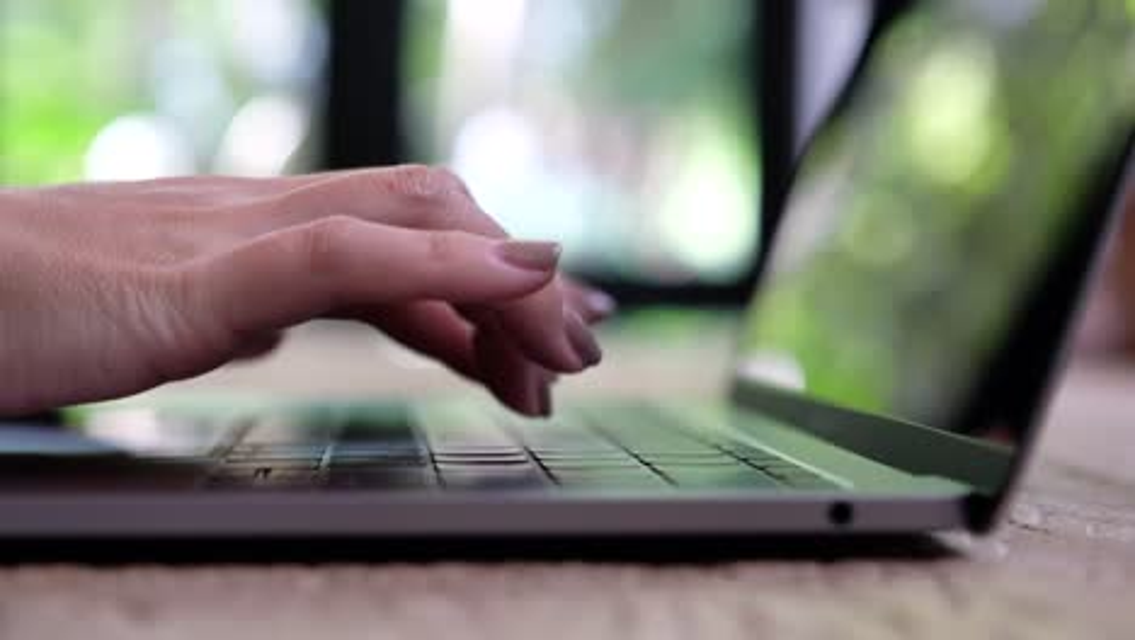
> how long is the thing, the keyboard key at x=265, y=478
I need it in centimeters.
1.8 centimeters
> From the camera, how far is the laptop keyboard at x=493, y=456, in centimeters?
37.4 centimeters
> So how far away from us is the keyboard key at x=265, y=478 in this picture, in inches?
13.5 inches
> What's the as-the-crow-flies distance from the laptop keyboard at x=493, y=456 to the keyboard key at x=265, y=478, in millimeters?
46 millimeters
